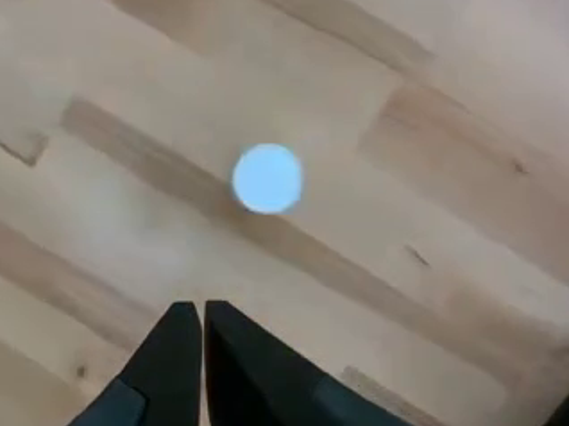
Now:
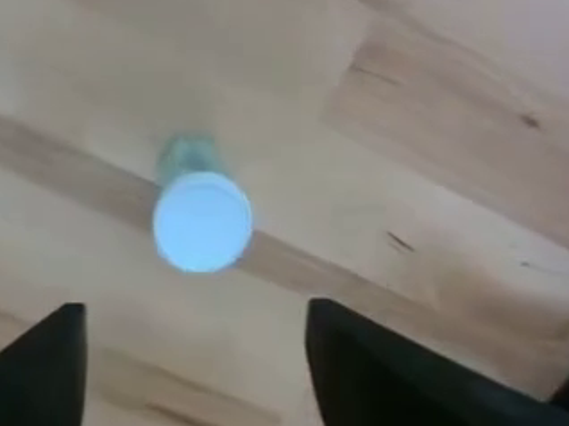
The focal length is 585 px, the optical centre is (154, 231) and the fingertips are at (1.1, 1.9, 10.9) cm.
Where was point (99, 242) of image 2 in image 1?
[180, 227]
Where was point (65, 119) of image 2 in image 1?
[169, 129]
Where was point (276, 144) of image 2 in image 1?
[323, 165]
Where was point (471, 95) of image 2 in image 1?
[474, 144]
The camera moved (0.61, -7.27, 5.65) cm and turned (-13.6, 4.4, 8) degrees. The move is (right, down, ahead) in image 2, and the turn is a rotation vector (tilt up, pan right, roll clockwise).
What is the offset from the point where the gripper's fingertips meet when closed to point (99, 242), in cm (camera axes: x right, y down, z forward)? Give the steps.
In image 1: (180, 227)
Lens distortion: small
Corrected for the turn = (180, 227) rotated by (13.6, -4.4, -8) degrees = (124, 85)
Parallax in y = 85 - 242 = -157 px
Pixels from centre = 85 - 231 = -146 px
Depth = (focal length · move down - pixels from centre · move ahead) / parallax = (585 · (-7.27) - (-146) · 5.65) / (-157) = (-4252.95 - (-824.9)) / (-157) = -3428.05 / (-157) = 21.8 cm
Right of the camera = (x - centre x) · depth / focal length = (99 - 154) · 21.8 / 585 = -2.0 cm
Down from the camera = (y - centre y) · depth / focal length = (242 - 231) · 21.8 / 585 = 0.4 cm
From the fingertips = (right, down, depth) - fingertips = (-2.0, 0.4, 21.8) - (1.1, 1.9, 10.9) = (-3.1, -1.5, 10.9) cm
Between the fingers? no
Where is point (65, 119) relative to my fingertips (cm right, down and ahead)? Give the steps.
In image 1: (169, 129)
Lens distortion: small
Corrected for the turn = (169, 129) rotated by (13.6, -4.4, -8) degrees = (98, -21)
Parallax in y = -21 - 119 = -140 px
Pixels from centre = -21 - 231 = -252 px
Depth = (focal length · move down - pixels from centre · move ahead) / parallax = (585 · (-7.27) - (-252) · 5.65) / (-140) = (-4252.95 - (-1423.8)) / (-140) = -2829.15 / (-140) = 20.2 cm
Right of the camera = (x - centre x) · depth / focal length = (65 - 154) · 20.2 / 585 = -3.1 cm
Down from the camera = (y - centre y) · depth / focal length = (119 - 231) · 20.2 / 585 = -3.9 cm
From the fingertips = (right, down, depth) - fingertips = (-3.1, -3.9, 20.2) - (1.1, 1.9, 10.9) = (-4.2, -5.8, 9.3) cm
Between the fingers? no
